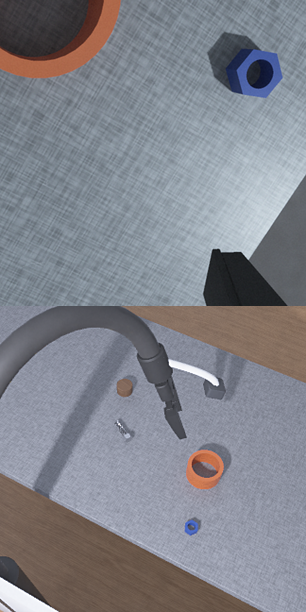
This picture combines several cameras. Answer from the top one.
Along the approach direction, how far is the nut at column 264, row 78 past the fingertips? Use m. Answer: 0.231 metres.
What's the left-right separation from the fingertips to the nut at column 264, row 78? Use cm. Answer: 15.0 centimetres to the right.
